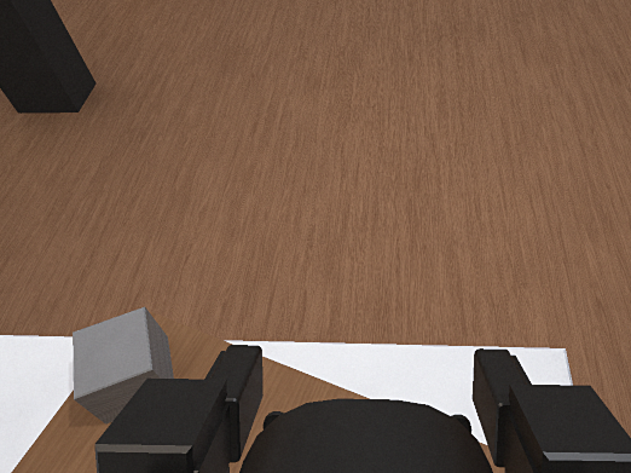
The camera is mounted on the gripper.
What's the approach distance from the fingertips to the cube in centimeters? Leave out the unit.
13.4
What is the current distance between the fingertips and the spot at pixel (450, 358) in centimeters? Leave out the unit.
19.5
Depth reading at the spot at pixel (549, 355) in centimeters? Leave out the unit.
33.9
